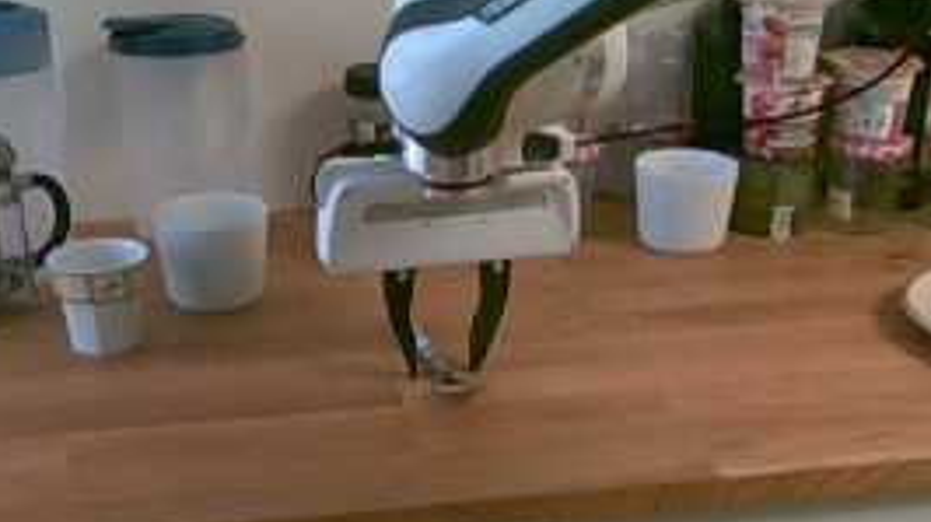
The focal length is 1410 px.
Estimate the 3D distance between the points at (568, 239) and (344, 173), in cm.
18.2
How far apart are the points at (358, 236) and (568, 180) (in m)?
0.162
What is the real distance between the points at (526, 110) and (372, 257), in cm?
20.8
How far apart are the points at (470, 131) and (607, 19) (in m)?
0.119
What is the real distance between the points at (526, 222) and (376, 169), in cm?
12.3
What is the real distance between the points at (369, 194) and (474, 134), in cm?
17.6
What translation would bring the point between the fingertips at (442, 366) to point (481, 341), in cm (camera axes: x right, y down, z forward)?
3.0, -1.9, -1.4
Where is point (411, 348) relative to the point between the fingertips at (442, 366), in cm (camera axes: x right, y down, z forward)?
-2.5, -1.3, -2.7
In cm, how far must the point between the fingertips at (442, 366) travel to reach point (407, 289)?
8.2
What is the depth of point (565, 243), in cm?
107.6
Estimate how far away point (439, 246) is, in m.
1.050
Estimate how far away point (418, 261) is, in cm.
105.1
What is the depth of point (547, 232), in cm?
106.8
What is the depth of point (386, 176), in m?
1.016
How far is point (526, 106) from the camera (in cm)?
87.4
